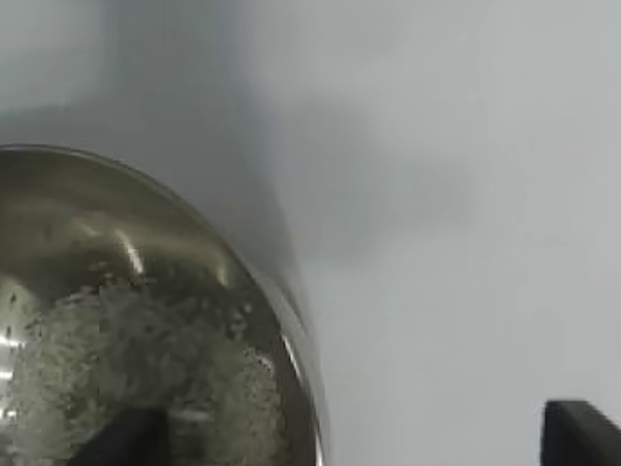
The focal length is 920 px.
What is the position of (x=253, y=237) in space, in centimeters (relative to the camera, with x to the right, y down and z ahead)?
(-2.2, 0.2, 35.9)

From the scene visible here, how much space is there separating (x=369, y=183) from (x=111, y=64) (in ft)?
0.388

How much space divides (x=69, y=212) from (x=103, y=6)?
9.2 cm

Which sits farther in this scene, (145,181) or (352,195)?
(352,195)

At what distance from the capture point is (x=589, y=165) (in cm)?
32.7

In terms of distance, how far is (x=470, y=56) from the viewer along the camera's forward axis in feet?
1.117

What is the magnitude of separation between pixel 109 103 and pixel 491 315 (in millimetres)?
174

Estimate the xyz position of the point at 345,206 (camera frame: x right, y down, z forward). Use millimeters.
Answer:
(13, -10, 350)

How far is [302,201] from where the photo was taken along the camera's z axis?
1.164ft

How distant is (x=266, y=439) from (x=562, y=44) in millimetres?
181

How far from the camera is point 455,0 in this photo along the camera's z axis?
343 millimetres

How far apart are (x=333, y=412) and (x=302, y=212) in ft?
0.252

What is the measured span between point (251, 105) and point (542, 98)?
0.111 metres

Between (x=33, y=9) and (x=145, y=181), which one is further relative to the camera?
(x=33, y=9)

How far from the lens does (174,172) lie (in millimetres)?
370

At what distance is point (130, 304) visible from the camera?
362 mm

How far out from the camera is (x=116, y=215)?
0.344 m

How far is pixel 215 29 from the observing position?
0.367 meters

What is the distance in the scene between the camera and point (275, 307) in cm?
28.2

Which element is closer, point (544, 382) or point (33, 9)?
point (544, 382)

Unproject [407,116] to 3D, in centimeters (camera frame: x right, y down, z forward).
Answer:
(3.6, -4.4, 34.6)
